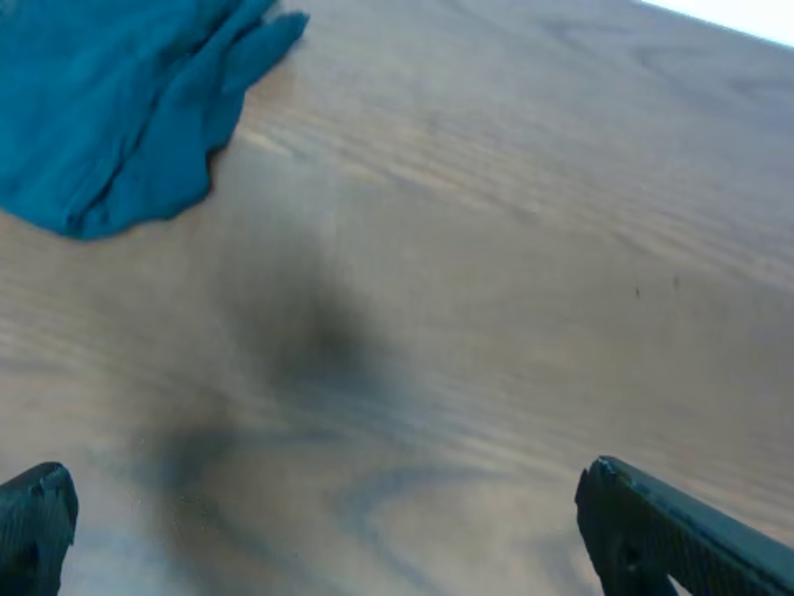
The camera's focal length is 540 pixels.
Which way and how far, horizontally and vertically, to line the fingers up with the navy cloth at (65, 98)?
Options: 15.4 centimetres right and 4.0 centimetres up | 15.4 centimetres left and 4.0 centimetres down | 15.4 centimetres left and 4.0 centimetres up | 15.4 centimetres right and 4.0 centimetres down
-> 15.4 centimetres left and 4.0 centimetres up
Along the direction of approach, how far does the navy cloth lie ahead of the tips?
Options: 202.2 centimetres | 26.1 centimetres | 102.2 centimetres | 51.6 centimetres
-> 26.1 centimetres
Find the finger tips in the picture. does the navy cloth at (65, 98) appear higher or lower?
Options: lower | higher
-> higher
